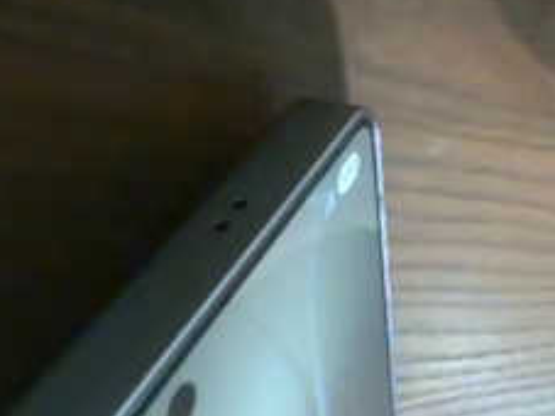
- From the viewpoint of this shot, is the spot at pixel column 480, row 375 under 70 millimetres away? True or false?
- False.
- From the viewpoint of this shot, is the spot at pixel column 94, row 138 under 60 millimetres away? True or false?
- False.
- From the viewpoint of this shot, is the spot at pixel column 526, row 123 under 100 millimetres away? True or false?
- False.
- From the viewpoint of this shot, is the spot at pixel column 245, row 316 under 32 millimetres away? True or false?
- False.
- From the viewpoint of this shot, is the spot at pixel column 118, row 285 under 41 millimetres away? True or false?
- False.
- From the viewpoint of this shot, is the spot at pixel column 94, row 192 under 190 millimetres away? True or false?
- True.
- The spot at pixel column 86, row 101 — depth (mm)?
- About 83 millimetres.
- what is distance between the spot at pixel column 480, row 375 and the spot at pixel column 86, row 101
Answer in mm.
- About 95 millimetres.
